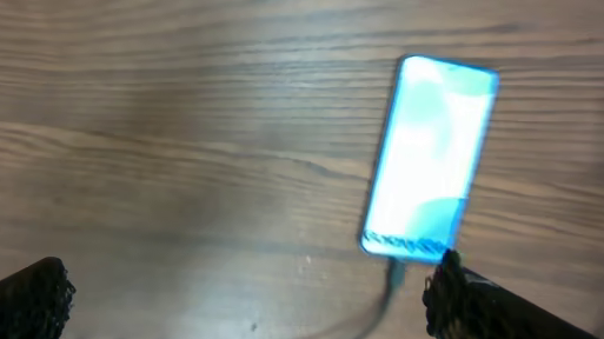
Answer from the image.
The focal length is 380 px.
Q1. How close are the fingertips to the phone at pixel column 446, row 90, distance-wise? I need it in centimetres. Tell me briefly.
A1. The gap is 25.4 cm.

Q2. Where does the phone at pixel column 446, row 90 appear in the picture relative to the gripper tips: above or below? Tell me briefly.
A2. The phone at pixel column 446, row 90 appears above the gripper tips in the picture.

